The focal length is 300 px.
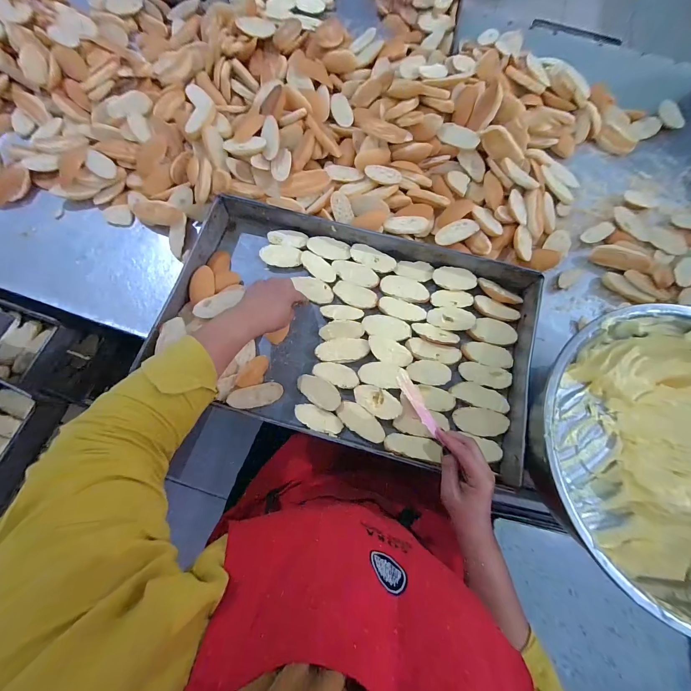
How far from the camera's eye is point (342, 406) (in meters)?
0.496

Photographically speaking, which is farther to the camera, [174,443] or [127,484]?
[174,443]

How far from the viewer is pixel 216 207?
0.559 meters

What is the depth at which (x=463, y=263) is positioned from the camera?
1.823ft

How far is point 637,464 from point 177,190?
93.6 centimetres

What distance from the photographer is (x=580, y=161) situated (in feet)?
2.273

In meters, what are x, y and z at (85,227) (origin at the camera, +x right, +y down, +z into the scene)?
(-0.531, -0.242, 0.620)

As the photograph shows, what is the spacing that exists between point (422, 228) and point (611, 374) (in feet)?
1.341

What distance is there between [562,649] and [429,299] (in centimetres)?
95.9

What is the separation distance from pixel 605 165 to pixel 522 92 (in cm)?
25.0

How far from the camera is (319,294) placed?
0.558m

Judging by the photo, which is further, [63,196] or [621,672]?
[621,672]

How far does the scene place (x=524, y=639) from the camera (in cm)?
33.8

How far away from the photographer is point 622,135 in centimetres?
68.2

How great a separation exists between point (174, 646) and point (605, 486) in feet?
1.981

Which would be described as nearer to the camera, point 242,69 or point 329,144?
point 329,144

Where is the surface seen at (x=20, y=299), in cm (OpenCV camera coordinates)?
(-62.2, -8.8, 57.9)

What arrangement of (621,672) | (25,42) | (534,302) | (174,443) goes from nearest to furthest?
(174,443) → (534,302) → (25,42) → (621,672)

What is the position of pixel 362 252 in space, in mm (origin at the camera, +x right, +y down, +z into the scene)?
(32, -176, 572)

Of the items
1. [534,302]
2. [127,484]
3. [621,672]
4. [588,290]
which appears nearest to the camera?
[127,484]

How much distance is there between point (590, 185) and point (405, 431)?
2.234ft

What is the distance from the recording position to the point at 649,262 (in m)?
0.579

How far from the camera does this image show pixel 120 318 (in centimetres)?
55.7
